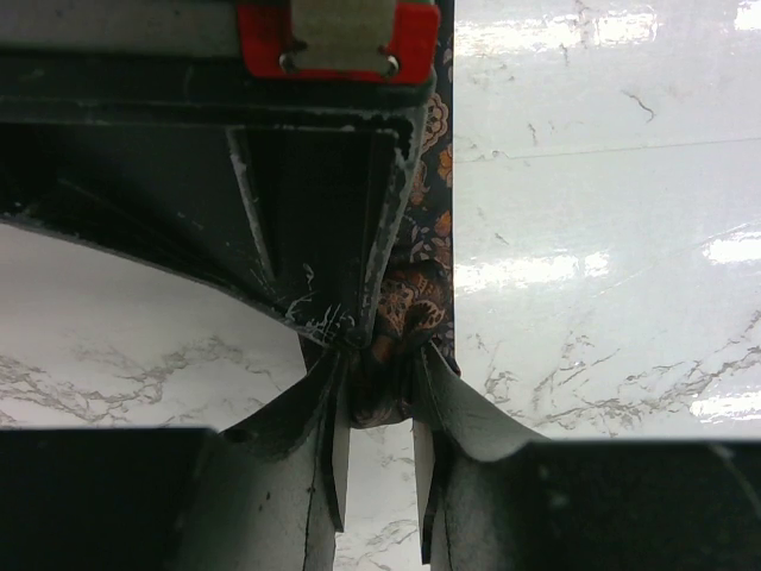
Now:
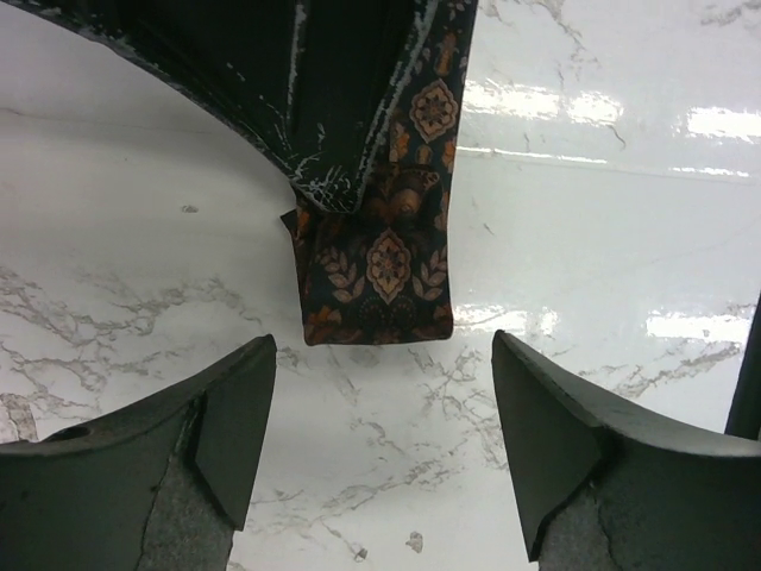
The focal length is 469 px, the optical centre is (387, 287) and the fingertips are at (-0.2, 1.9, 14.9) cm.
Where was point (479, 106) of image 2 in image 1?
[471, 103]
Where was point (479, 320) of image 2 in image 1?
[504, 341]
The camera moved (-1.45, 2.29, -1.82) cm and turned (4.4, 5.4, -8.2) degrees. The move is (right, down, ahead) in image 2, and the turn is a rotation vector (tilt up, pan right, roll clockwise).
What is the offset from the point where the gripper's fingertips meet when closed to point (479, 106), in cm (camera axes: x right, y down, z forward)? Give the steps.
In image 1: (471, 103)
Lens distortion: small
With the camera's turn undone = (471, 103) rotated by (-4.4, -5.4, 8.2) degrees = (446, 156)
Shift in y = 156 - 106 = 50 px
Pixels from centre = 156 - 287 = -131 px
Depth = (focal length * move down - pixels from centre * move ahead) / shift = (469 * 2.29 - (-131) * (-1.82)) / 50 = (1074.01 - 238.42) / 50 = 835.59 / 50 = 16.7 cm
Right of the camera = (x - centre x) * depth / focal length = (479 - 387) * 16.7 / 469 = 3.3 cm
Down from the camera = (y - centre y) * depth / focal length = (106 - 287) * 16.7 / 469 = -6.4 cm
From the fingertips = (right, down, depth) - fingertips = (3.3, -6.4, 16.7) - (-0.2, 1.9, 14.9) = (3.5, -8.3, 1.8) cm
Would the fingertips close on that exact spot? no
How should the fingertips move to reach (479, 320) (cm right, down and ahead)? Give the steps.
In image 1: (504, 341)
Lens distortion: small
With the camera's turn undone = (504, 341) rotated by (-4.4, -5.4, 8.2) degrees = (448, 389)
Shift in y = 389 - 320 = 69 px
Pixels from centre = 389 - 287 = 102 px
Depth = (focal length * move down - pixels from centre * move ahead) / shift = (469 * 2.29 - 102 * (-1.82)) / 69 = (1074.01 - (-185.64)) / 69 = 1259.65 / 69 = 18.3 cm
Right of the camera = (x - centre x) * depth / focal length = (479 - 387) * 18.3 / 469 = 3.6 cm
Down from the camera = (y - centre y) * depth / focal length = (320 - 287) * 18.3 / 469 = 1.3 cm
From the fingertips = (right, down, depth) - fingertips = (3.6, 1.3, 18.3) - (-0.2, 1.9, 14.9) = (3.8, -0.6, 3.4) cm
Would the fingertips close on that exact spot? no
